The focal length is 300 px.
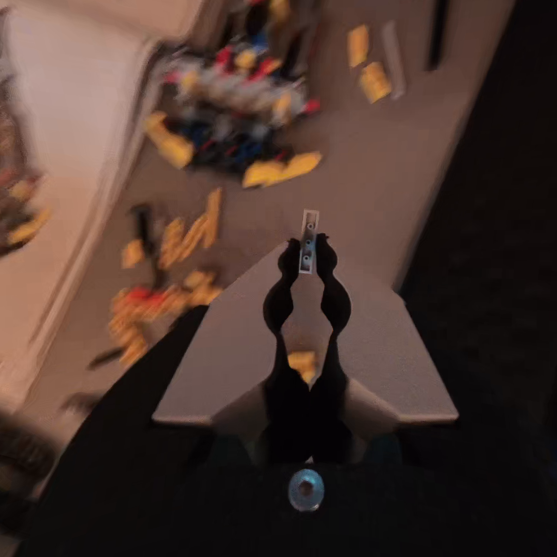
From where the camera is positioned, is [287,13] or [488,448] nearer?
[488,448]

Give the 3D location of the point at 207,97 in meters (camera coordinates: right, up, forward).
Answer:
(-0.046, 0.122, 0.211)

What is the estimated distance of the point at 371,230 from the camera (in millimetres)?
209

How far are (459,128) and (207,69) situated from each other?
17.8cm

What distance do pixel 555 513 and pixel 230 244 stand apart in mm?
203

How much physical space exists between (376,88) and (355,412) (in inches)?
8.75

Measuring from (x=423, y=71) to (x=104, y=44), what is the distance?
0.218m

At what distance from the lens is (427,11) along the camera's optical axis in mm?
213

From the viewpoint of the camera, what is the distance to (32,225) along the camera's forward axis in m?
0.240

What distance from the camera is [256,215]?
8.71 inches

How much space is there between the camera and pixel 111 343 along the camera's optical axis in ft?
0.748

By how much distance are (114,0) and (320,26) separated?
15.6 centimetres

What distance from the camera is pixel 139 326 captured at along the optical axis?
22.6cm

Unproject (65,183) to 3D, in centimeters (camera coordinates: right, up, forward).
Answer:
(-15.0, 6.9, 23.6)

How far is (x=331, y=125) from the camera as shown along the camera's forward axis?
0.218 m

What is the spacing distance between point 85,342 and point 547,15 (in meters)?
0.384

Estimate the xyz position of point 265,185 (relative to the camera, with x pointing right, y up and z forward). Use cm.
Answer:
(-0.8, 6.7, 22.2)

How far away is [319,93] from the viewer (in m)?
0.221

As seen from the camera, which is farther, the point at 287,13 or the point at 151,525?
the point at 287,13

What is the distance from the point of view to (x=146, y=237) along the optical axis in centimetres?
22.5
